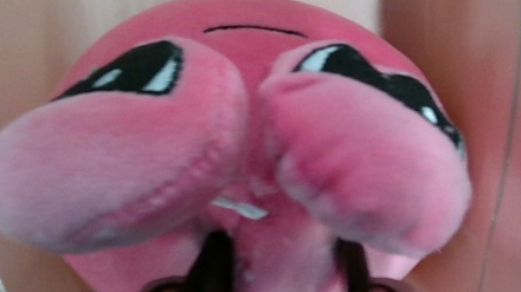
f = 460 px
### How far is the toy located at (233,128) displaced sideways from the gripper fingers? (in centimeters) Digits only. Positive means left.
1

